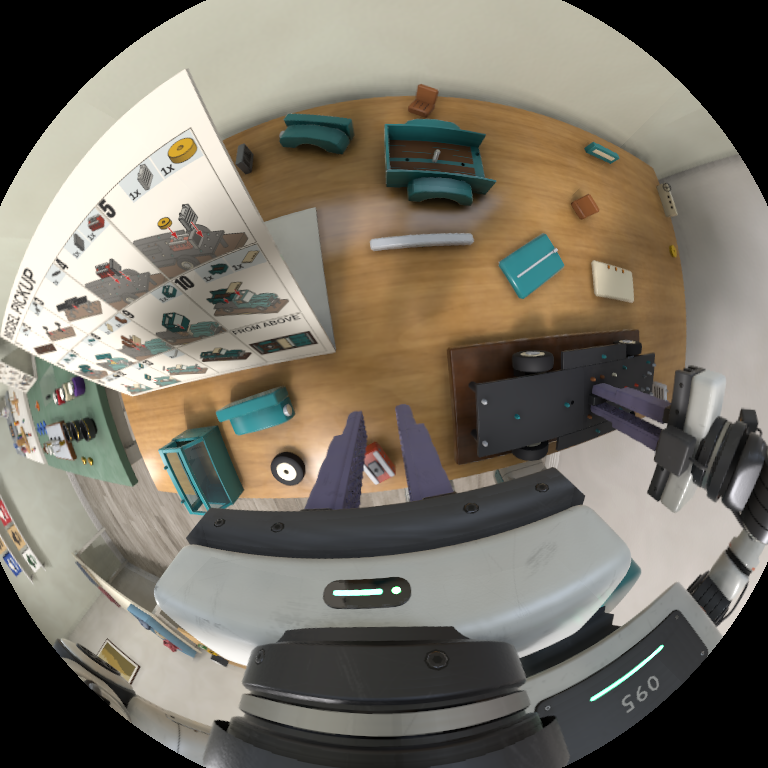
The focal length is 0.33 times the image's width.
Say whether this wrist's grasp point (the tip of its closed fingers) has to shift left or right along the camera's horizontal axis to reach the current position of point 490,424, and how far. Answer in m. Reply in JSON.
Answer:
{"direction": "right", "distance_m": 0.121}

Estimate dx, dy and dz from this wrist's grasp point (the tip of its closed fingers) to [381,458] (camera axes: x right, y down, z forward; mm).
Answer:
(-1, 64, 108)

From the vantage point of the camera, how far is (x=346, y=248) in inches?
10.99

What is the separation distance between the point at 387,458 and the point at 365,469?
0.03 metres

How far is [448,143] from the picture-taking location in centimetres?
23.3

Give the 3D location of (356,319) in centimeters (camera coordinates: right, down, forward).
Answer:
(-3.3, -7.8, 30.0)

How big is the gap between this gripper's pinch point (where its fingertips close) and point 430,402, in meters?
0.13

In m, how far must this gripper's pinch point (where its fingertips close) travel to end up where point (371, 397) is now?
0.12

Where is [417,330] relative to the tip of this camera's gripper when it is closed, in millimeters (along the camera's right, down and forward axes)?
(43, -96, 98)

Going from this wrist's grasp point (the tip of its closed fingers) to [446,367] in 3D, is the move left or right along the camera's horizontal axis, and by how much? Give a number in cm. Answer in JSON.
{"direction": "right", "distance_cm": 8.1}

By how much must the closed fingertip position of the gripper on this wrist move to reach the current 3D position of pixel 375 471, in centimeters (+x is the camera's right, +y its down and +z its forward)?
(-0.8, 8.0, 10.3)

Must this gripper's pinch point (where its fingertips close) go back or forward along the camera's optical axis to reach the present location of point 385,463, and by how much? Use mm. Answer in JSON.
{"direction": "forward", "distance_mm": 110}

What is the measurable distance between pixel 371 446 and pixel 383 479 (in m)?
0.05

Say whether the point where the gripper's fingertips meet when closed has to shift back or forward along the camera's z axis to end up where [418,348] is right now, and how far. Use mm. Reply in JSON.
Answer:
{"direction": "forward", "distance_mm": 103}

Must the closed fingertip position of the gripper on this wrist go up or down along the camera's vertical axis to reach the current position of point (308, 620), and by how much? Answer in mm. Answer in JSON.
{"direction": "down", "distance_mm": 17}

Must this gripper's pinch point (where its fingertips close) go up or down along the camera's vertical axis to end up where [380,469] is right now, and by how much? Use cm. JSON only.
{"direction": "down", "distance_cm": 7.9}

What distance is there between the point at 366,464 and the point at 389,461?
3.3cm

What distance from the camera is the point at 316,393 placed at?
1.052 feet

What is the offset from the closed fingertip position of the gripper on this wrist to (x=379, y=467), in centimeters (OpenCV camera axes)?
(-0.3, 7.6, 10.9)

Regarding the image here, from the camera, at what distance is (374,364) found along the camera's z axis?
313 mm
